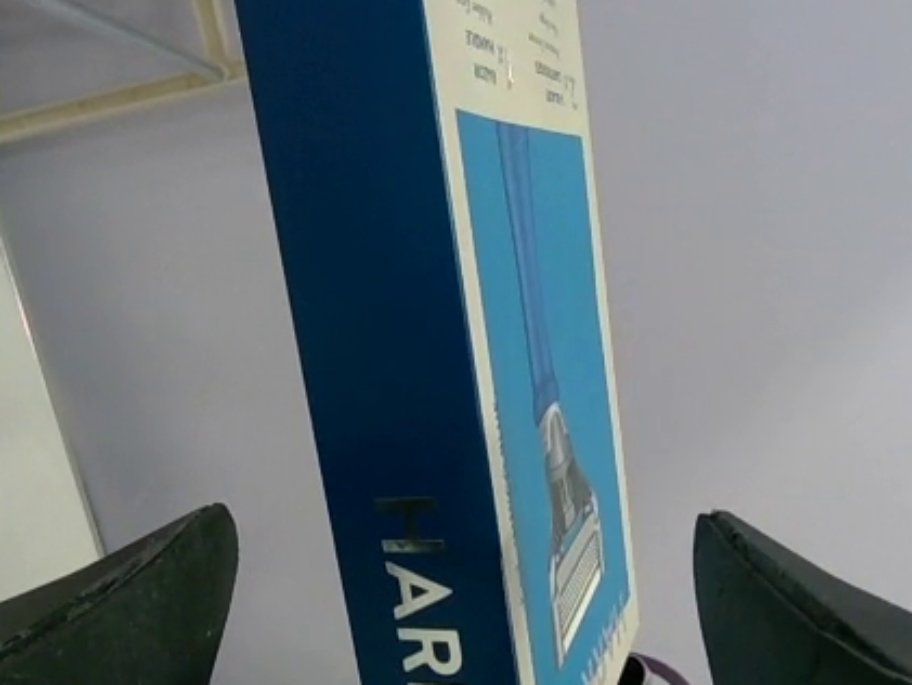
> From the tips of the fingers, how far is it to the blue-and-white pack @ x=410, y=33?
About 79 mm
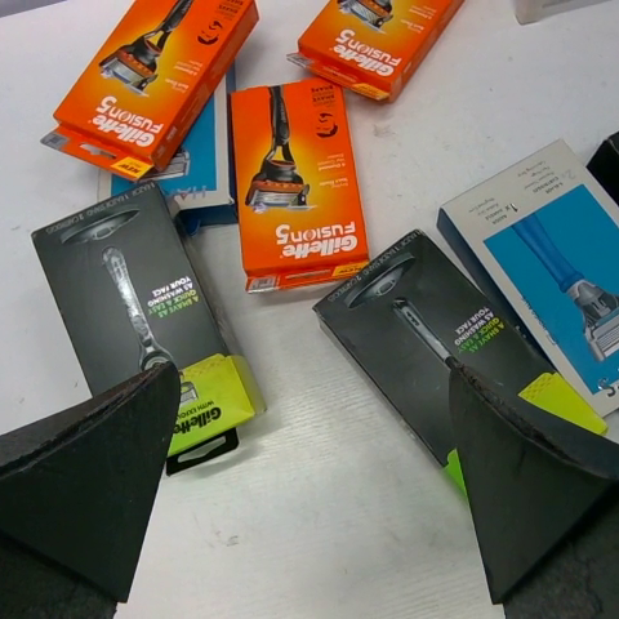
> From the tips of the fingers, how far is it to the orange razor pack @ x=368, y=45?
About 393 mm
